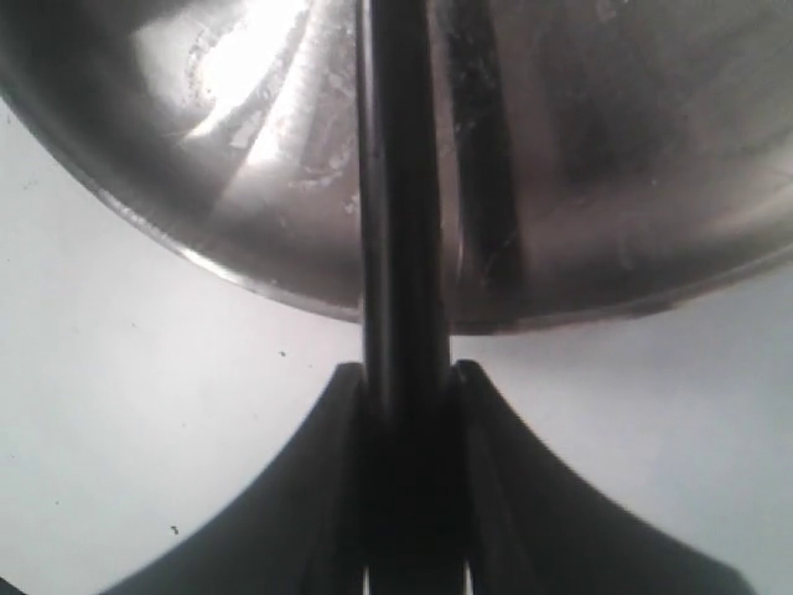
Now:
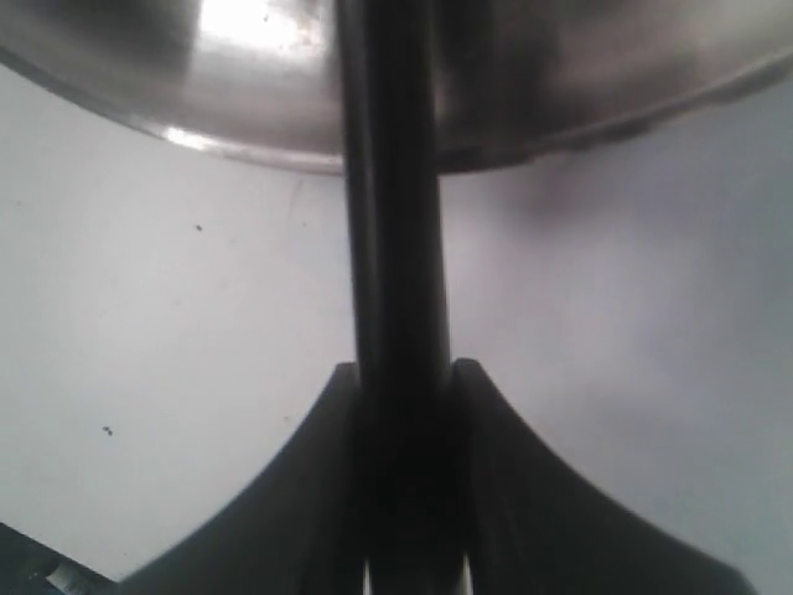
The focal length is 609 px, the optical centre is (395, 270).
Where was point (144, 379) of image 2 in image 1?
[212, 486]
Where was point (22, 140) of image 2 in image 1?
[142, 277]
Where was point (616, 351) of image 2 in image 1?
[637, 486]
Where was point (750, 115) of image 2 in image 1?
[740, 296]
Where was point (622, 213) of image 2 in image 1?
[639, 367]
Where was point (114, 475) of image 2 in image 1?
hidden
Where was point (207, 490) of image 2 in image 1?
hidden
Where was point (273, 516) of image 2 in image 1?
on the gripper
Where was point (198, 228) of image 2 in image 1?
[278, 356]
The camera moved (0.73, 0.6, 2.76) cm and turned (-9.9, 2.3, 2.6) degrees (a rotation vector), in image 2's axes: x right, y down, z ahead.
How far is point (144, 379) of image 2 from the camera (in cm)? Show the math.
Same point in image 1: (212, 486)
Lens distortion: small
Without the rotation = (212, 486) rotated by (9.9, -2.3, -2.6) degrees = (201, 383)
Disparity in x = 201 − 144 = 57 px
Pixels from centre = 201 − 395 = -194 px
Depth = (focal length × move right − pixels from centre × move ahead) / disparity = (609 × 0.73 − (-194) × 2.76) / 57 = (444.57 − (-535.44)) / 57 = 980.01 / 57 = 17.2 cm
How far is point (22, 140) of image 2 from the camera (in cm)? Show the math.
Same point in image 1: (142, 277)
Lens distortion: small
Without the rotation = (142, 277) rotated by (9.9, -2.3, -2.6) degrees = (108, 183)
Disparity in x = 108 − 22 = 86 px
Pixels from centre = 108 − 395 = -287 px
Depth = (focal length × move right − pixels from centre × move ahead) / disparity = (609 × 0.73 − (-287) × 2.76) / 86 = (444.57 − (-792.12)) / 86 = 1236.69 / 86 = 14.4 cm
